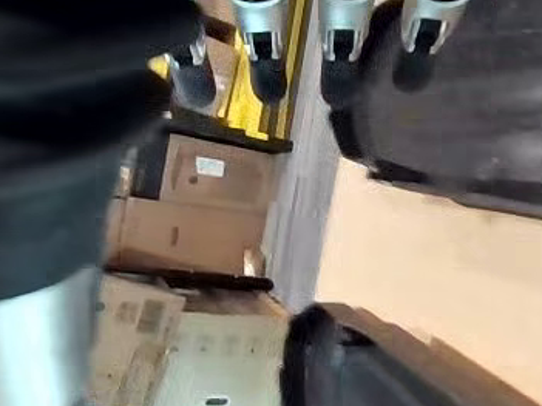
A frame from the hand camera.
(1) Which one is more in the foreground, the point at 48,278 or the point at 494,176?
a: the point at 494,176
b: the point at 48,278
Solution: b
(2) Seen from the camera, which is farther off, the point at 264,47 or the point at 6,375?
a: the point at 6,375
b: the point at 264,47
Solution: b
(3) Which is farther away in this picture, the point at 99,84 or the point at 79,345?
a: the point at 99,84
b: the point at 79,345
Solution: b
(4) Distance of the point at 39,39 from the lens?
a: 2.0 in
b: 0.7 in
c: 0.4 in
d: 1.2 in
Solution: a
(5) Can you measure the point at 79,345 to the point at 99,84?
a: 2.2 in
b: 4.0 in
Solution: a
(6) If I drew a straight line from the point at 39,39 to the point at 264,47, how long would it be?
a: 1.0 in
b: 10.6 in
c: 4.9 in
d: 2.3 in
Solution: c
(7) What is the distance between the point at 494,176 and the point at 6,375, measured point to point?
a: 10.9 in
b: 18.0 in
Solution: a
